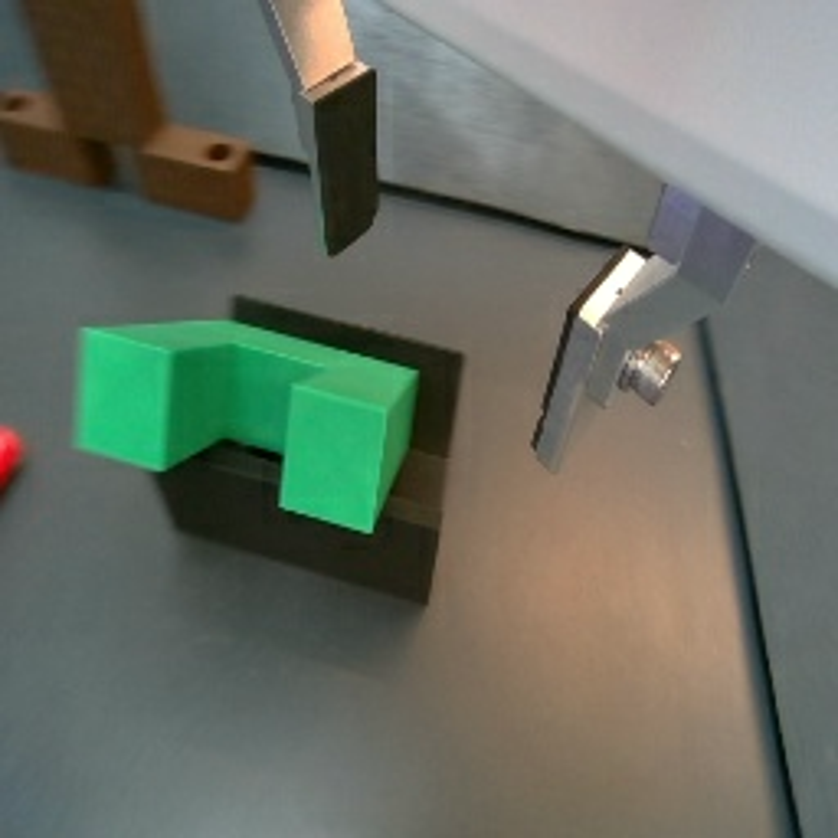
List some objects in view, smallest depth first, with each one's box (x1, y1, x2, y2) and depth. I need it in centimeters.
green U-shaped block: [75, 321, 419, 534]; 16.2 cm
black block holder: [157, 298, 462, 606]; 20.5 cm
brown block structure: [23, 0, 164, 144]; 30.0 cm
brown block structure: [137, 124, 255, 219]; 33.3 cm
brown block structure: [0, 92, 115, 187]; 34.2 cm

